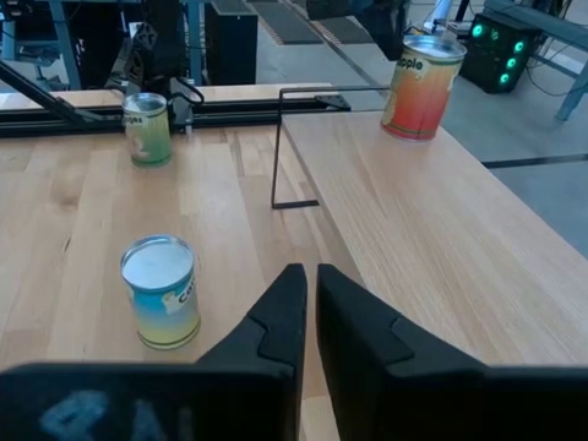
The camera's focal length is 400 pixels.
- the green can at 146,118 broader than 6 in
Return a boolean.
- False
- how far away is the green can at 146,118 from the camera in this shot
Reply in plain English.
- Its depth is about 23.4 in.
- What's the real length of the green can at 146,118, longest dimension? Reply in plain English.
- My estimate is 4.5 in.
